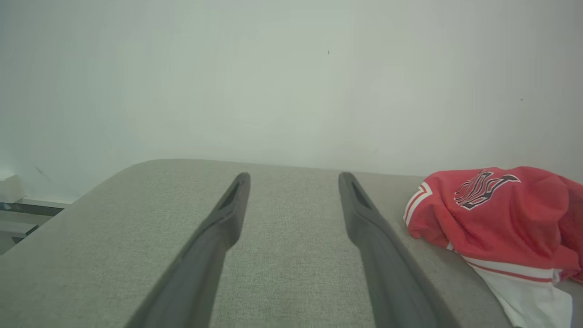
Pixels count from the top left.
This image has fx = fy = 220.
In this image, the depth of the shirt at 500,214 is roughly 23.2 cm.
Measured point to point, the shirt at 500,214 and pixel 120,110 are 82.4 cm apart.
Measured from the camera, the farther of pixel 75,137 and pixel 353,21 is pixel 75,137.
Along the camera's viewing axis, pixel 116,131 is 62.6 cm out.
